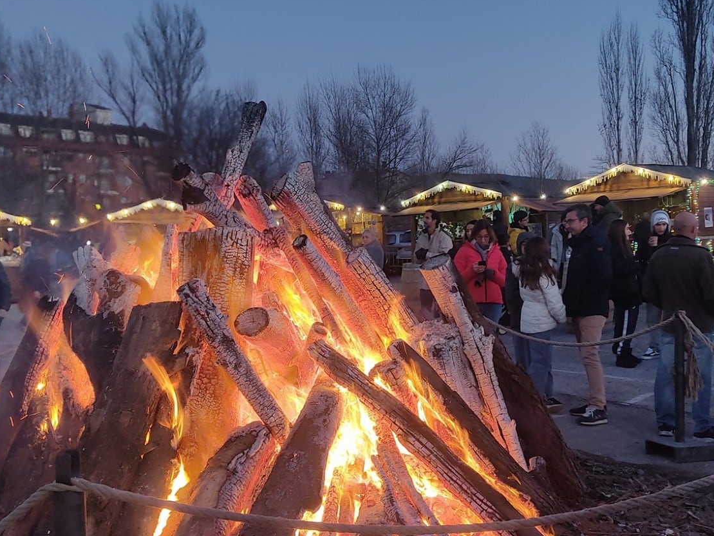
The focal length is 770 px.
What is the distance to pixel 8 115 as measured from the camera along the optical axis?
1515 inches

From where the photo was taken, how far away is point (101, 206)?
3818 cm

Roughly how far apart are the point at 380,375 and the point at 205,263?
4.73ft

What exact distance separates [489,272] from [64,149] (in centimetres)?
3695

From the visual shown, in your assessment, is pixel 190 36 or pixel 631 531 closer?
pixel 631 531

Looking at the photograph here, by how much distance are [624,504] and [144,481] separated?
252 cm

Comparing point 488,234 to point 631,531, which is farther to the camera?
point 488,234

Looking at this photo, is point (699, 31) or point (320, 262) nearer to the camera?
point (320, 262)

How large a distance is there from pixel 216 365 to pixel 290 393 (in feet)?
1.72

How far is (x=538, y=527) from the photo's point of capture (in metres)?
4.12

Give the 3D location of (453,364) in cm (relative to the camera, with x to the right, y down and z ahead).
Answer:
(61, 61, 486)

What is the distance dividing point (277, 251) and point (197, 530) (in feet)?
7.16

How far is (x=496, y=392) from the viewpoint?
5.02 metres

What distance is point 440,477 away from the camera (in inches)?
161

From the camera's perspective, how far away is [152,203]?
2687cm

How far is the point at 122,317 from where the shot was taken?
5110 millimetres

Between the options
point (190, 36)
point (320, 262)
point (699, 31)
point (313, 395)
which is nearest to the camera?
point (313, 395)

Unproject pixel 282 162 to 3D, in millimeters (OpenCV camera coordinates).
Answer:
(-3833, -5412, 39505)

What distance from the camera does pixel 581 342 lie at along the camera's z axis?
765cm

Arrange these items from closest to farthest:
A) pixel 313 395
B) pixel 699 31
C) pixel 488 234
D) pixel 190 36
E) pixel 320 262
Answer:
pixel 313 395 < pixel 320 262 < pixel 488 234 < pixel 699 31 < pixel 190 36

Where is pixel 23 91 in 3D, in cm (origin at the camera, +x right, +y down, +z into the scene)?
(-1702, -899, 3934)

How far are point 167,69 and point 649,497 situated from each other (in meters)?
39.4

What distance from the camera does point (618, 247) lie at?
413 inches
